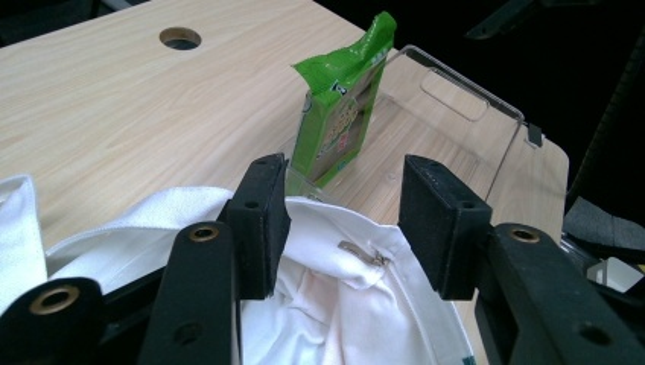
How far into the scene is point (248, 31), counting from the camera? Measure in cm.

The depth is 45.8 cm.

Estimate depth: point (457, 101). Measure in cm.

Estimated at 49.1 cm.

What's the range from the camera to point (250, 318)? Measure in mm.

I'd say 235 mm.

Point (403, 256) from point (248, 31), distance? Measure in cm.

Just about 39.0 cm.

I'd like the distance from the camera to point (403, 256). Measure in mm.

It's roughly 208 mm from the lens.

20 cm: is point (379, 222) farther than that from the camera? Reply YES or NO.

YES

